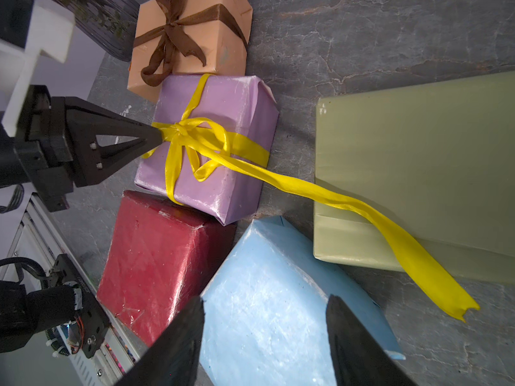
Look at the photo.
Toward the tied brown bow at column 174, row 42, the red box at column 170, row 250 must move in the image in this vertical direction: up.
Horizontal direction the yellow ribbon at column 204, row 141 must be moved in the image to align with the gripper: right.
To get to the spot where the yellow ribbon at column 204, row 141 is, the red box at column 170, row 250 should go, by the camera's axes, 4.0 centimeters right, 10.5 centimeters up and 1.2 centimeters back.
Horizontal side of the tied brown bow at column 174, row 42 where the fingertips appear: right
Toward the tied brown bow at column 174, row 42, the lilac gift box at column 238, row 103 must move in the image in this vertical direction: up.
To line up with the lilac gift box at column 238, row 103, the gripper should sidestep left.
